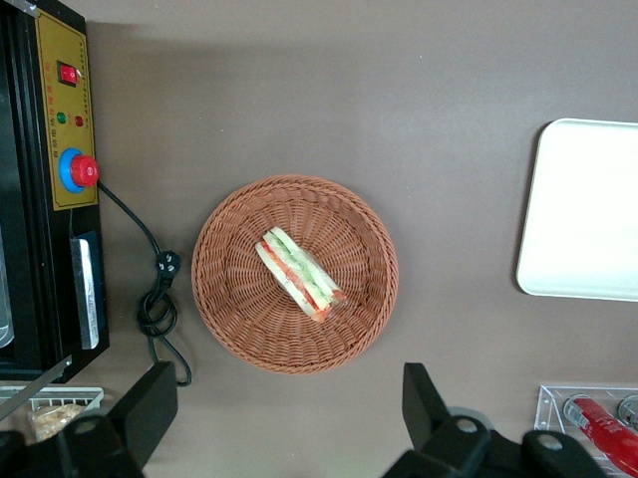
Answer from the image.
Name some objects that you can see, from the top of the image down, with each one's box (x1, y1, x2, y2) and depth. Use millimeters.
1. black toaster oven: [0, 0, 109, 381], 481 mm
2. white tray: [517, 119, 638, 301], 588 mm
3. round wicker basket: [192, 175, 398, 374], 601 mm
4. sandwich: [255, 227, 346, 324], 488 mm
5. clear plastic bin: [534, 385, 638, 477], 642 mm
6. red bottle: [563, 395, 638, 478], 527 mm
7. bread in plastic bag: [30, 403, 86, 441], 629 mm

